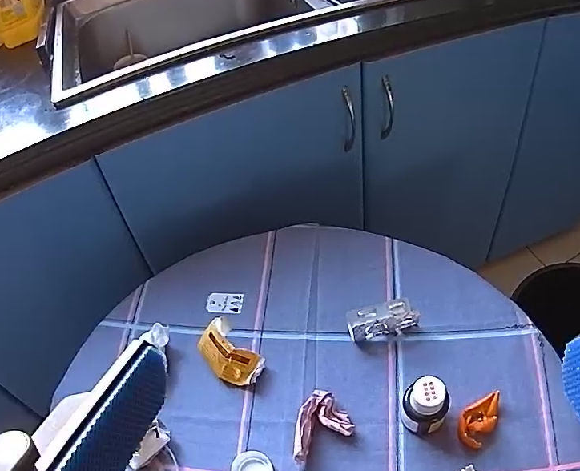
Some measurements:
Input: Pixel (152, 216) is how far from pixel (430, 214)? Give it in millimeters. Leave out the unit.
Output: 558
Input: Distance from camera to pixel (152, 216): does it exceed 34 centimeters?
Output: yep
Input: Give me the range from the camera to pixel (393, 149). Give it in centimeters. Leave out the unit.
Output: 78.2
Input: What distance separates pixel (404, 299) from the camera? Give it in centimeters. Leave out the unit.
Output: 55.1
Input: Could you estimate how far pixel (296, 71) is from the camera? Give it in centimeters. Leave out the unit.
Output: 61.1
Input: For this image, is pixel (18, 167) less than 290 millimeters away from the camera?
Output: nope
